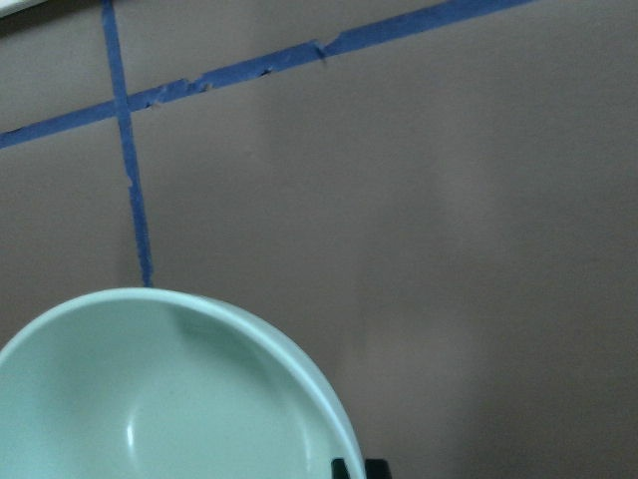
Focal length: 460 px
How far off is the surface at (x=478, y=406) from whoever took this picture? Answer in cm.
21
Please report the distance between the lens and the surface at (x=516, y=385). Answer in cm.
21
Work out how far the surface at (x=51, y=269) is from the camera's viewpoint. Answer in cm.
30
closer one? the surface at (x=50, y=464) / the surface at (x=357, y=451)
surface at (x=357, y=451)
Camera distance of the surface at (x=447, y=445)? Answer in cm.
22
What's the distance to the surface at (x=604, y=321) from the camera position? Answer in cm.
19
